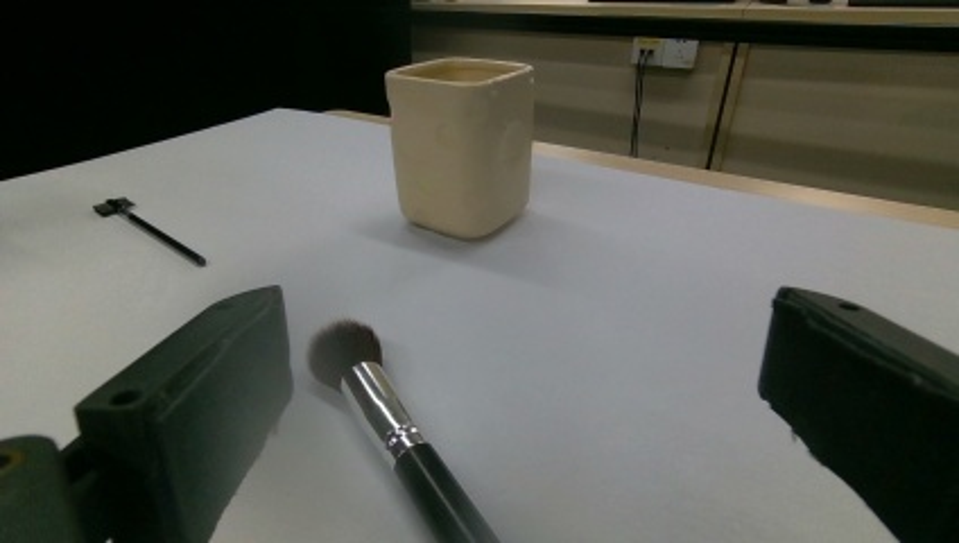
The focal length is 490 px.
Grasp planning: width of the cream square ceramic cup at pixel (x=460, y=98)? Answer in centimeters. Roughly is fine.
9 cm
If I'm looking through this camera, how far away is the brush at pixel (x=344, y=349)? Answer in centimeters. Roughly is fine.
22 cm
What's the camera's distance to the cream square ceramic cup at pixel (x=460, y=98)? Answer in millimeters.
293 mm
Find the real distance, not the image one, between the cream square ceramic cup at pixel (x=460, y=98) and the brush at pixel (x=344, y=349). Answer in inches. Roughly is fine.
6 in
